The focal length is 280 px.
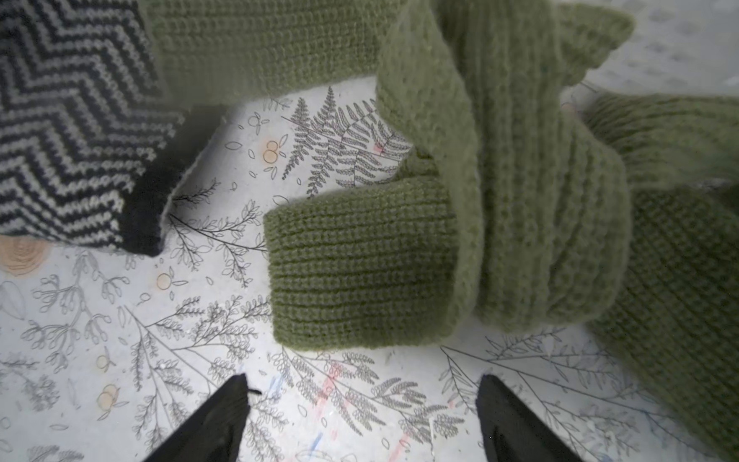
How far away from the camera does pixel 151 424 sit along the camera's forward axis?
156mm

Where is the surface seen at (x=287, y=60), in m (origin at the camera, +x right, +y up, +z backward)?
(-0.049, 0.093, -0.164)

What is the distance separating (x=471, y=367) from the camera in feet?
0.511

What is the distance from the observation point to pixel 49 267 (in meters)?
0.167

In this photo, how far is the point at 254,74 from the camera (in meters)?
0.162

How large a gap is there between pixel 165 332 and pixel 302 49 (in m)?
0.173

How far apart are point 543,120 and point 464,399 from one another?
133mm

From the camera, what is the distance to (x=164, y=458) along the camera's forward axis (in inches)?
2.36

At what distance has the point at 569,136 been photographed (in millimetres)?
98

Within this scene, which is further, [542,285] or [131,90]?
[131,90]

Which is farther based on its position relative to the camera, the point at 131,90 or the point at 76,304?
the point at 76,304

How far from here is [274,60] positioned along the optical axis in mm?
162

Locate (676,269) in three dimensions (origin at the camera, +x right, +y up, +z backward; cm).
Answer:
(15.7, -1.8, -14.8)

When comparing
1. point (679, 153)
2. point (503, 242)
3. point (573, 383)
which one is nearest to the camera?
point (503, 242)

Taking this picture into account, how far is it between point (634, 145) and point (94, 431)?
1.030 ft

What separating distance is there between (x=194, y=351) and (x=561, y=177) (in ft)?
0.641

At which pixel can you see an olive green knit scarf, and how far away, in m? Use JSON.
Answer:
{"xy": [356, 274], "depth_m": 0.144}

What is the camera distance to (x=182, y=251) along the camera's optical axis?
0.166m
